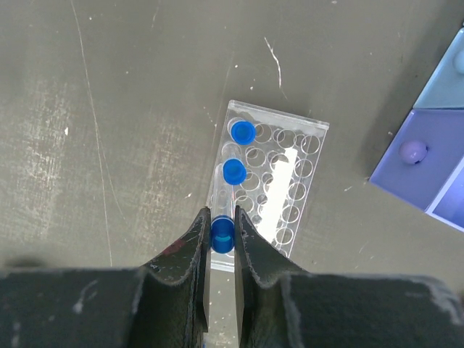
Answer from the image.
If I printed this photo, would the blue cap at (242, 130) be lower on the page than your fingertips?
no
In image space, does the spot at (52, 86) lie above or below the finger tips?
above
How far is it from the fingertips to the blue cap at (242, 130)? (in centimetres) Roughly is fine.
4 cm
